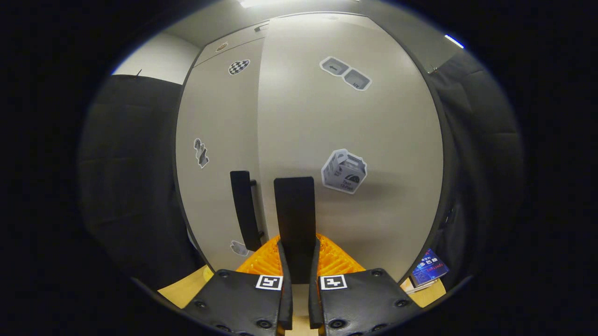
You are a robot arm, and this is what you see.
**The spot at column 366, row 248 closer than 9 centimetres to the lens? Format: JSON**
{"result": false}

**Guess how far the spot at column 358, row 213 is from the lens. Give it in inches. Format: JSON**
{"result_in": 5.8}

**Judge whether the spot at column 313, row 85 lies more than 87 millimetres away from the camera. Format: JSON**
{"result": true}

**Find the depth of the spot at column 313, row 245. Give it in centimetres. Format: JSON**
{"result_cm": 11.6}

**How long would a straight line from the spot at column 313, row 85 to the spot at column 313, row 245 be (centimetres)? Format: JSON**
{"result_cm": 18.2}

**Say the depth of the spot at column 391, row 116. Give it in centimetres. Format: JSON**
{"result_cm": 13.5}

